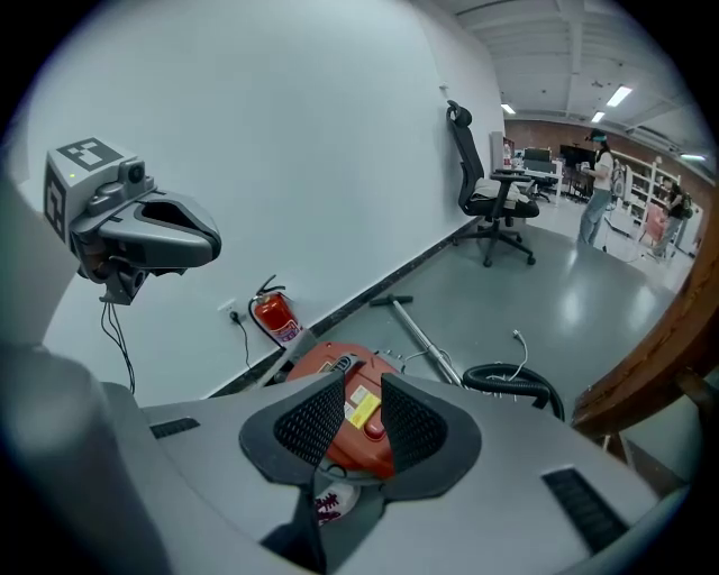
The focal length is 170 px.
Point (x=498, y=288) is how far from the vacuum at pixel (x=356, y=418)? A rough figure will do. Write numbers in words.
One hundred twelve centimetres.
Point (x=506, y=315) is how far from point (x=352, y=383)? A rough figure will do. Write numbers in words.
Ninety-two centimetres.
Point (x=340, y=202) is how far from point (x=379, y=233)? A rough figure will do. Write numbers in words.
Twenty-nine centimetres.
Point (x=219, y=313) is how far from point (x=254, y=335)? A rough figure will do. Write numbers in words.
Nineteen centimetres.
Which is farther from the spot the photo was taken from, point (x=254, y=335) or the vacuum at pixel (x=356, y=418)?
Point (x=254, y=335).
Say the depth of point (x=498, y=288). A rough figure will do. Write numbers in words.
Ninety centimetres.
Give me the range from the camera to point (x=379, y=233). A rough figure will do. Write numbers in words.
Ninety-three centimetres.
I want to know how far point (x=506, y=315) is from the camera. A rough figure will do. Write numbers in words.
Seventy-five centimetres.
